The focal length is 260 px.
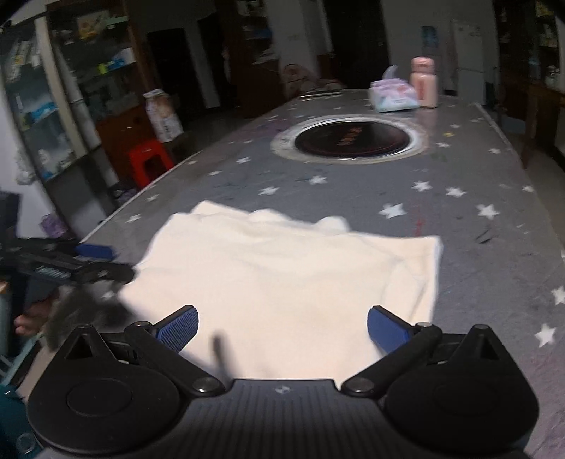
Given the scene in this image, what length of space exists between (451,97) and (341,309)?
96.5 centimetres

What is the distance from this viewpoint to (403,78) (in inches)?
136.71

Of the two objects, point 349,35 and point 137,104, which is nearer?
point 137,104

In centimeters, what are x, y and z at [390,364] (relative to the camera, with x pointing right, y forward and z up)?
(2.9, 6.2, -3.3)

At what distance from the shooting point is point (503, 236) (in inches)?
8.05

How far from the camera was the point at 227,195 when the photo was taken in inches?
14.66

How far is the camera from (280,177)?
382 mm

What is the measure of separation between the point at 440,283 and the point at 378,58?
487.2 centimetres

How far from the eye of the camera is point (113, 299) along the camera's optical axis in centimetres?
25.0

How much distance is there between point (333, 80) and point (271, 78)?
0.97m

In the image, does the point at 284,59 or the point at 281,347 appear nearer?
the point at 281,347

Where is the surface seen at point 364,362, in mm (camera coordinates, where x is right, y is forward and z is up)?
(49, 139, -70)

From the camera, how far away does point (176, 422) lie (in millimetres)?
42

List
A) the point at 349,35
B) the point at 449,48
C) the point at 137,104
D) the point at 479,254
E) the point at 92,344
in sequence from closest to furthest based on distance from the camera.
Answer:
the point at 92,344 < the point at 479,254 < the point at 137,104 < the point at 449,48 < the point at 349,35

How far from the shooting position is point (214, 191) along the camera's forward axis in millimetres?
389

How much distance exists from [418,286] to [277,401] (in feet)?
0.52

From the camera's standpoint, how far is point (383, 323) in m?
0.11

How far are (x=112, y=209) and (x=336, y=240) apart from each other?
1.89 meters

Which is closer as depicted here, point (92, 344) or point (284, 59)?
point (92, 344)

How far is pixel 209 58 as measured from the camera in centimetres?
367.7

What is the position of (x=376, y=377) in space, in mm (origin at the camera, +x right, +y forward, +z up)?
(24, 57, -34)

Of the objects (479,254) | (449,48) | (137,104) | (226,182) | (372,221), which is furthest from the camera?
(449,48)

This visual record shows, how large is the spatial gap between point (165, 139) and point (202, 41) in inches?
125.10
